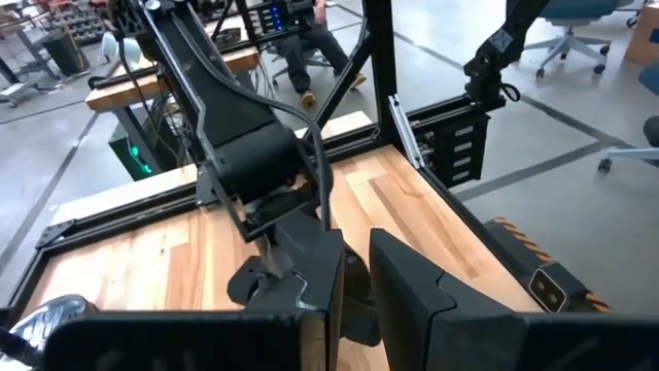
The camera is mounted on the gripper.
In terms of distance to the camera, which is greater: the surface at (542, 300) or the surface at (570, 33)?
surface at (570, 33)
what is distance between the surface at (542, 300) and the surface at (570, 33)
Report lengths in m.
3.36
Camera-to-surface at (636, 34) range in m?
2.60
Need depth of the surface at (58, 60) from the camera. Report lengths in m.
4.78
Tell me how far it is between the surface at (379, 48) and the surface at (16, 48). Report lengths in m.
6.66
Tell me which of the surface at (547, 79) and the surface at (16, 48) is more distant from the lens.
surface at (16, 48)
